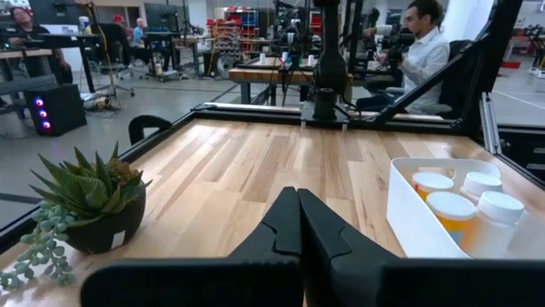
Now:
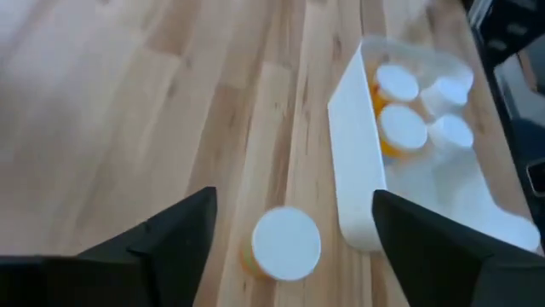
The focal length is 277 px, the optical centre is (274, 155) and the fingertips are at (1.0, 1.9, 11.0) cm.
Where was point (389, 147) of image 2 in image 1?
[447, 220]
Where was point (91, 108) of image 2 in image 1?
[211, 236]
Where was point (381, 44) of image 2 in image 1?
[408, 160]
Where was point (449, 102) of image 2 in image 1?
[484, 185]
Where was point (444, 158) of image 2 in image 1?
[506, 224]
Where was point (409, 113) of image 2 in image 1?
[451, 195]
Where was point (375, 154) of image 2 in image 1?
[439, 229]
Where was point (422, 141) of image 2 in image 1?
[472, 210]
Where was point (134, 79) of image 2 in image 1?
[236, 218]
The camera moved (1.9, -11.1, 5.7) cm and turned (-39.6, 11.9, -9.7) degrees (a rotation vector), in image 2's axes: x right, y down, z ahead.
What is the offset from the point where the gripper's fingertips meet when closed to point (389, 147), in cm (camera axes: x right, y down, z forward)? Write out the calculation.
In image 1: (447, 220)
Lens distortion: small
With the camera's turn undone = (447, 220) rotated by (39.6, -11.9, 9.7) degrees = (384, 45)
Shift in y = 45 - 147 = -102 px
Pixels from centre = 45 - 155 = -110 px
Depth = (focal length · move down - pixels from centre · move ahead) / shift = (277 · (-11.1) - (-110) · 5.7) / (-102) = (-3074.7 - (-627)) / (-102) = -2447.7 / (-102) = 24.0 cm
Right of the camera = (x - centre x) · depth / focal length = (389 - 274) · 24.0 / 277 = 10.0 cm
Down from the camera = (y - centre y) · depth / focal length = (147 - 155) · 24.0 / 277 = -0.7 cm
From the fingertips = (right, down, depth) - fingertips = (10.0, -0.7, 24.0) - (1.0, 1.9, 11.0) = (9.0, -2.6, 13.0) cm
Between the fingers? no
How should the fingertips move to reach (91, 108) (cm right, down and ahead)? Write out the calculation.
In image 1: (211, 236)
Lens distortion: small
With the camera's turn undone = (211, 236) rotated by (39.6, -11.9, 9.7) degrees = (142, 14)
Shift in y = 14 - 108 = -94 px
Pixels from centre = 14 - 155 = -141 px
Depth = (focal length · move down - pixels from centre · move ahead) / shift = (277 · (-11.1) - (-141) · 5.7) / (-94) = (-3074.7 - (-803.7)) / (-94) = -2271 / (-94) = 24.2 cm
Right of the camera ≈ -16.2 cm
Down from the camera ≈ -4.1 cm
From the fingertips = (right, down, depth) - fingertips = (-16.2, -4.1, 24.2) - (1.0, 1.9, 11.0) = (-17.2, -6.0, 13.2) cm
Between the fingers? no
